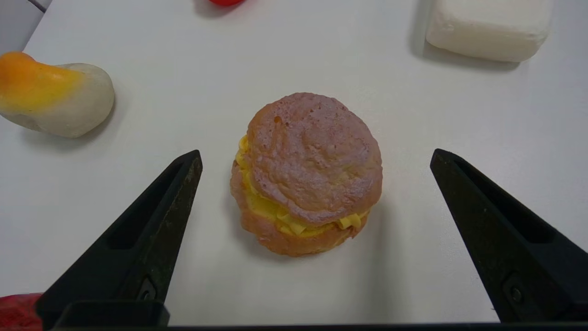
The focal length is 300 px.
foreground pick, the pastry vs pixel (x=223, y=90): the pastry
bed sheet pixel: no bed sheet visible
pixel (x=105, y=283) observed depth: 64 millimetres
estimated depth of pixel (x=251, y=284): 162 millimetres
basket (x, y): no basket in view
